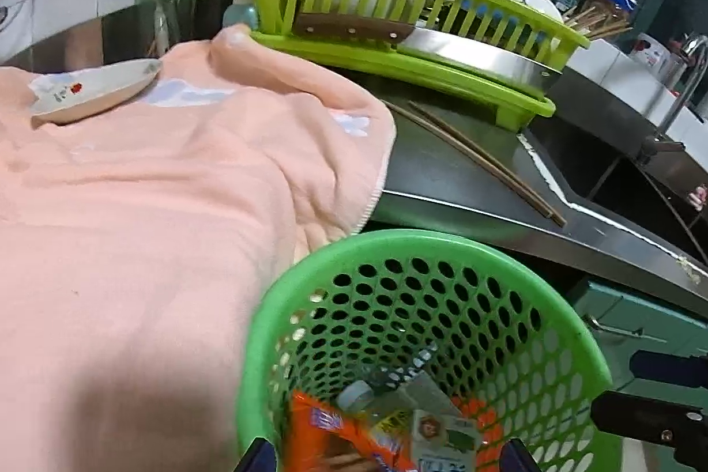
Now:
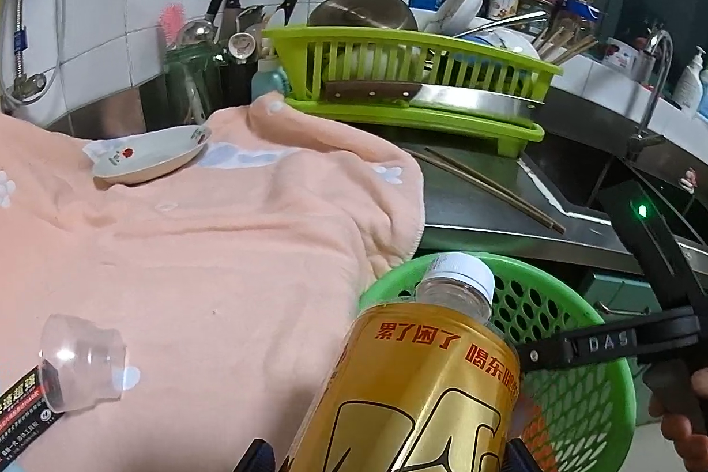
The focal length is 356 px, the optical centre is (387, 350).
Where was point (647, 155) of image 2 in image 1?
[659, 161]
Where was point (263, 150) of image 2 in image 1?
[215, 88]
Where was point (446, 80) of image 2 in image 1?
[447, 28]
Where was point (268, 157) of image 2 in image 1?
[216, 96]
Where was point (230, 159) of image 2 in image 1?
[174, 96]
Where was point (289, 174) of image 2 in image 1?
[219, 113]
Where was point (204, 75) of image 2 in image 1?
[176, 6]
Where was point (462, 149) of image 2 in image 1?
[453, 111]
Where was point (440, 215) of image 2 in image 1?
[409, 182]
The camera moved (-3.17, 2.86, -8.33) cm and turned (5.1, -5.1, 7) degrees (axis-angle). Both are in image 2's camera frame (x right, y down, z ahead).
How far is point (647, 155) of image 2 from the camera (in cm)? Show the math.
Match in image 1: (659, 161)
Lens distortion: too large to triangulate
Depth ≈ 68.8 cm
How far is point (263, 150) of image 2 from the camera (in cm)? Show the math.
Match in image 1: (215, 88)
Lens distortion: too large to triangulate
Depth ≈ 41.2 cm
